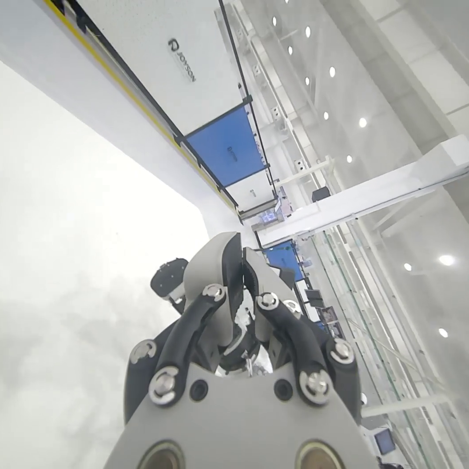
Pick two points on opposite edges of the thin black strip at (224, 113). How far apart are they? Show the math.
Actual size ≈ 78.6 cm
Endpoints: (184, 140), (251, 97)
Apparent size = √((251 - 184)² + (140 - 97)²) = 80 px
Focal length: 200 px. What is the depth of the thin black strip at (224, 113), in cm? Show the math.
Distance = focal length · actual size / apparent size = 200 · 78.6 / 80 = 196.5 cm
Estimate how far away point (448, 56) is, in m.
2.077
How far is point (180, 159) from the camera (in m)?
2.161
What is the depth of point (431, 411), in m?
3.554
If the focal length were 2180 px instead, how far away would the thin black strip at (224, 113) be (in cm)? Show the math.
Distance = focal length · actual size / apparent size = 2180 · 78.6 / 80 = 2141.8 cm
